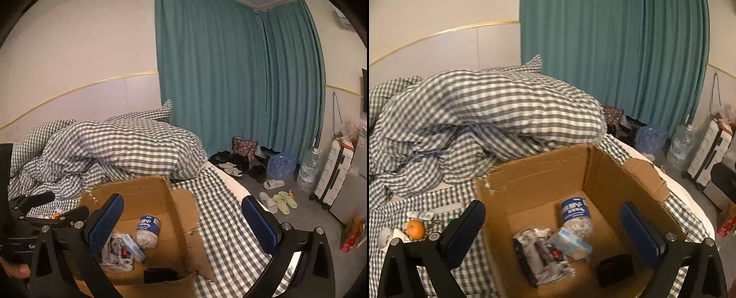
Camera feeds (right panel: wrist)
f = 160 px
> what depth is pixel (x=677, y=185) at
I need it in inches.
15.4 in
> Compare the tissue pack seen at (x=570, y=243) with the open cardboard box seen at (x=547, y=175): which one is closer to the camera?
the tissue pack
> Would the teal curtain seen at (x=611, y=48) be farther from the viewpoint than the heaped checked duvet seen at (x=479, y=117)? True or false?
true
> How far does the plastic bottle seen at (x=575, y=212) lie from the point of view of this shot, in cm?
30.1 cm
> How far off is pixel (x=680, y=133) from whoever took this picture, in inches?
52.3 in
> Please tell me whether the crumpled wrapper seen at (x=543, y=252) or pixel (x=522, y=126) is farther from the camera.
pixel (x=522, y=126)
